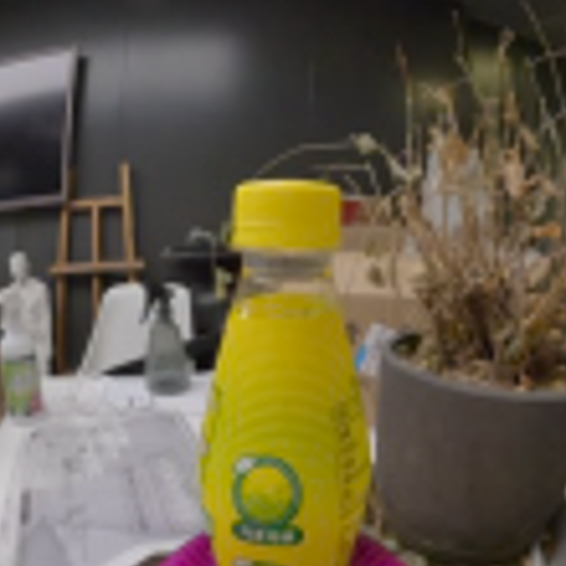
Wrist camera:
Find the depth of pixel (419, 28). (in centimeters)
Roughly 243.0 centimeters from the viewpoint.
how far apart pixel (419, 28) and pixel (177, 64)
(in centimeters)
It's about 148.9 centimeters.
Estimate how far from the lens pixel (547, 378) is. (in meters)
Looks like 0.355 meters.
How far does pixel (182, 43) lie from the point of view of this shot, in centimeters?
Close to 222.6 centimeters.
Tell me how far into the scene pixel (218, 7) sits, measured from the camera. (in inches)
It's 87.6 inches away.
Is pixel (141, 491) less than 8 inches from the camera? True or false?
False
